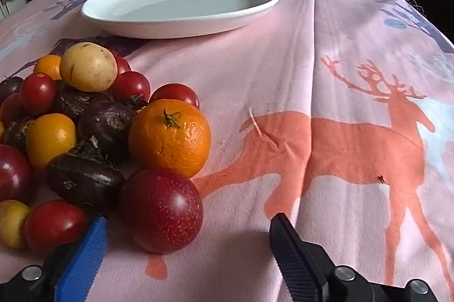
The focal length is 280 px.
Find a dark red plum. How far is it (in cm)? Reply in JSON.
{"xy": [161, 210], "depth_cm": 11.0}
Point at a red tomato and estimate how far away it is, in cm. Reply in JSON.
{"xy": [54, 225], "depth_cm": 11.2}
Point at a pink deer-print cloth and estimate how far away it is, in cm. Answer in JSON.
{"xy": [370, 155], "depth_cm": 14.9}
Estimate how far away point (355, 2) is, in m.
0.349
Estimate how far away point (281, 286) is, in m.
0.102
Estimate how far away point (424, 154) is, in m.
0.143
